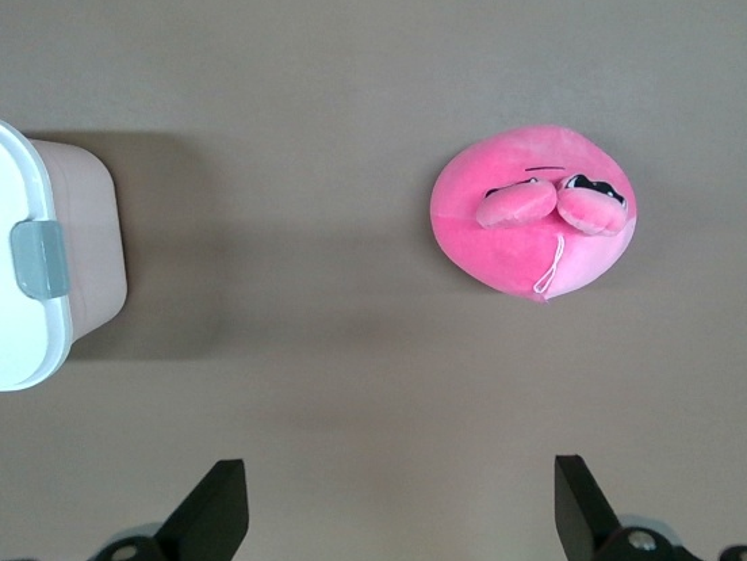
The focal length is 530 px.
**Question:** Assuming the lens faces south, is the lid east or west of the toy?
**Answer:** East

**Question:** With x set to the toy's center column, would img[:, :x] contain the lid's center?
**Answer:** Yes

